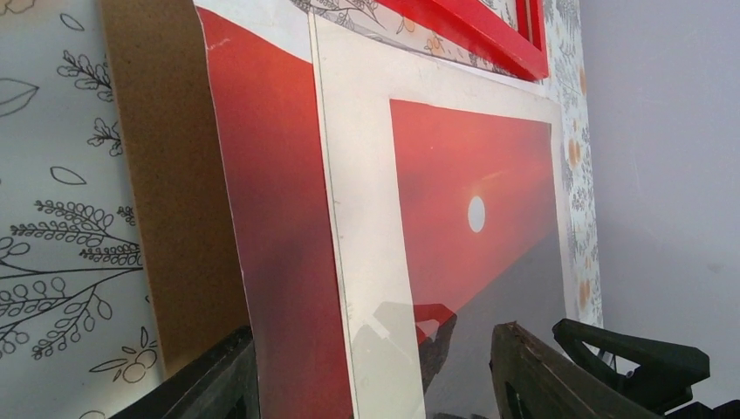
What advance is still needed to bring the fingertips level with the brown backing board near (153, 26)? 0.040 metres.
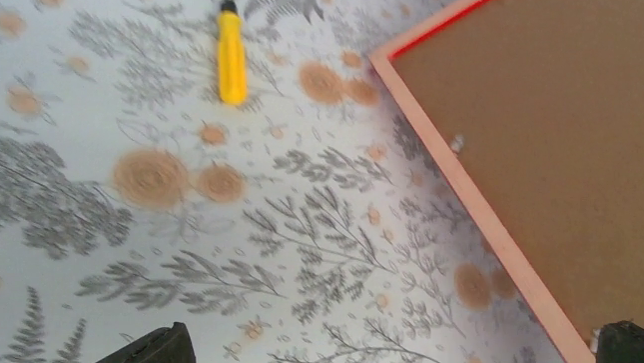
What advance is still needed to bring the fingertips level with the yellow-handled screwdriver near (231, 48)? 0.263 metres.
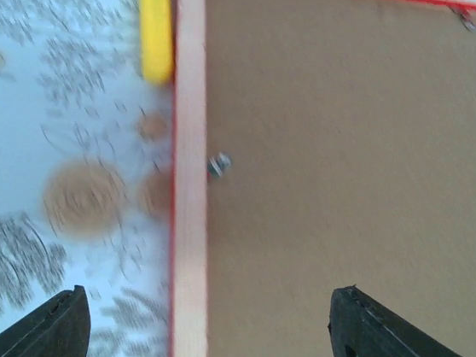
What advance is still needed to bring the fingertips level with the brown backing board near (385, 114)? 0.161 metres.
